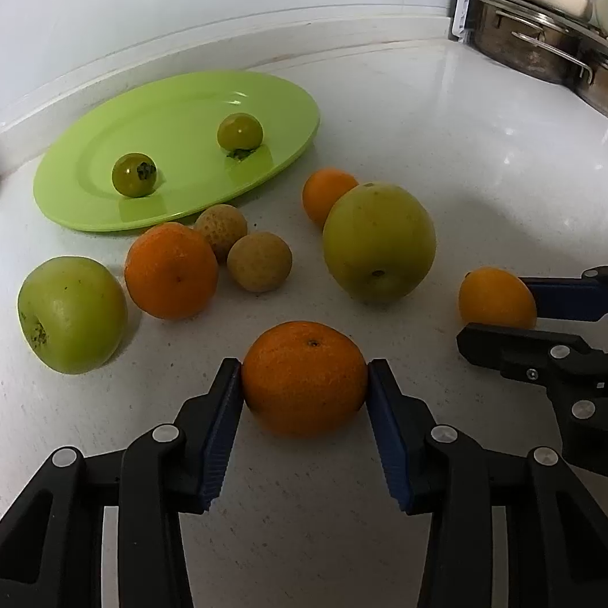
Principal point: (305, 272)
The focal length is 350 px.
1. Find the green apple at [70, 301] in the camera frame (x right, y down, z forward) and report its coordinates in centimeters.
-8.7, 0.9, 11.1
